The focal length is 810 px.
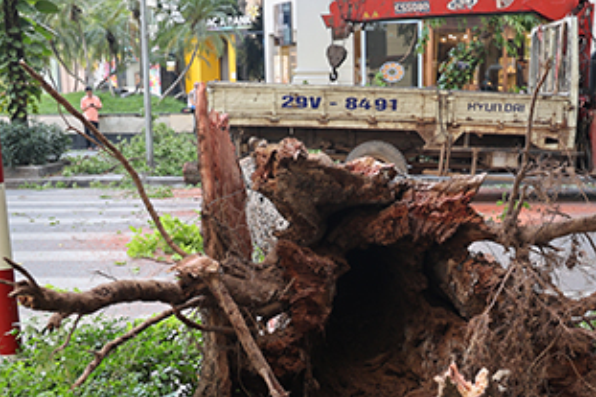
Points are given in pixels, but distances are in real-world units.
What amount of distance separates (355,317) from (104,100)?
96.2 ft

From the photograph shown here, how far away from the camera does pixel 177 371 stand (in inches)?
161

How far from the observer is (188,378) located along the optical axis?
13.5 ft

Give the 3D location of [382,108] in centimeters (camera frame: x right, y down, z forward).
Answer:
(143, -150, 1373)

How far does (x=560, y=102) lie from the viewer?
43.5ft

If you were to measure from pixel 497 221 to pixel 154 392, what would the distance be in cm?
177

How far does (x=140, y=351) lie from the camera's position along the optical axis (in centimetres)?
429

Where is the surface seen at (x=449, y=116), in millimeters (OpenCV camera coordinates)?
(2541, -1381, 13556)

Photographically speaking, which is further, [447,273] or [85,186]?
[85,186]

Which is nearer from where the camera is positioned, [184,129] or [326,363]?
[326,363]

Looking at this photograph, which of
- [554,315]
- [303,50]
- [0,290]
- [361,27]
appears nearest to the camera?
[554,315]

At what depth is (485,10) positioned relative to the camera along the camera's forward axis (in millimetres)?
14458

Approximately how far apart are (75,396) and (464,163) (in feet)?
36.8

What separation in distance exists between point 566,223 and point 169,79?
4241 centimetres

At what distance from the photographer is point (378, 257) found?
4320 mm

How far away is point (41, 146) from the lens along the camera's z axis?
18.7 metres

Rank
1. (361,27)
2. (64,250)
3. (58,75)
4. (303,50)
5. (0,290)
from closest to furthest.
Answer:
(0,290), (64,250), (361,27), (303,50), (58,75)

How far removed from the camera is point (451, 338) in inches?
144

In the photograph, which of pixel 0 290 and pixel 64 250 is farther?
pixel 64 250

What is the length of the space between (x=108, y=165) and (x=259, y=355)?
55.6 feet

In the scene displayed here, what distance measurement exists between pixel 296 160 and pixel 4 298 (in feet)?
5.28

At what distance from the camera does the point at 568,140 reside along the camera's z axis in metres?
13.3

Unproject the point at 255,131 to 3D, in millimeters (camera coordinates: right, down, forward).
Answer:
(-676, -1116, 14140)
